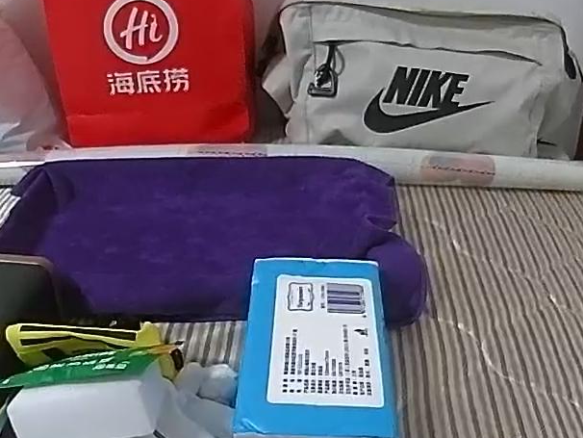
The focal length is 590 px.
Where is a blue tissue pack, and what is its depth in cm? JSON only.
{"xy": [313, 422], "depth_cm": 30.1}
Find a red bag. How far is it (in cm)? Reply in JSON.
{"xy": [147, 4], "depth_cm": 59.7}
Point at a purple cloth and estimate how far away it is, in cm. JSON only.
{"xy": [158, 239], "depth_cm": 54.5}
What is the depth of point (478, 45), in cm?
57.7
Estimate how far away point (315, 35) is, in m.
0.616
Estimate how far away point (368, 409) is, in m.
0.304
